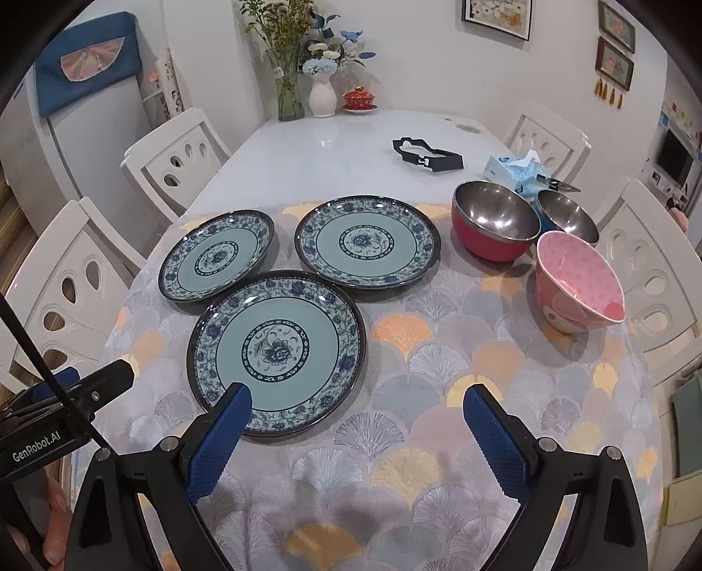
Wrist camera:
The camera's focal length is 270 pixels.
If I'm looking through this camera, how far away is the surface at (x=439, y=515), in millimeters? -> 160
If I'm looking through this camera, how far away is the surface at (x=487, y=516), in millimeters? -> 153
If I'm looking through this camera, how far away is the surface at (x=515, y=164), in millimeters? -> 389
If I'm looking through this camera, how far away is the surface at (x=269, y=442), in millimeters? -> 200
